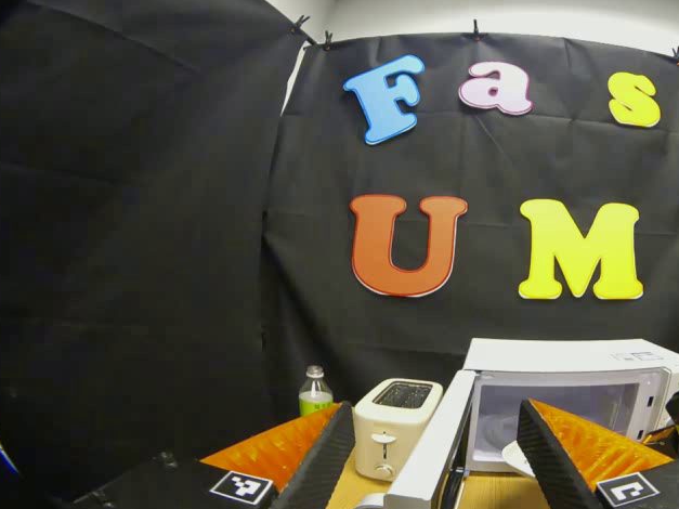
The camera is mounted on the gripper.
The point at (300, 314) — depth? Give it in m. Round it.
0.98 m
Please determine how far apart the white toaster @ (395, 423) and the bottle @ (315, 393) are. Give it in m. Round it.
0.17 m
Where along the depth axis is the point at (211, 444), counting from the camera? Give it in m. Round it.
0.80 m
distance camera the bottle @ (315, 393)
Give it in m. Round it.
0.55 m
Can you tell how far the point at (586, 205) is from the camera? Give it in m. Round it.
0.70 m
